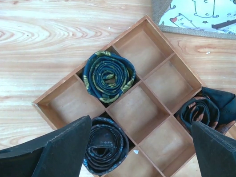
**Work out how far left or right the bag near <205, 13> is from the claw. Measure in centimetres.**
10.9 cm to the right

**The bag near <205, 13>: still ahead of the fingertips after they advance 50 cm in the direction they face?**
no

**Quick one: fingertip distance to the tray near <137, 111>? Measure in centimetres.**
about 20.8 cm

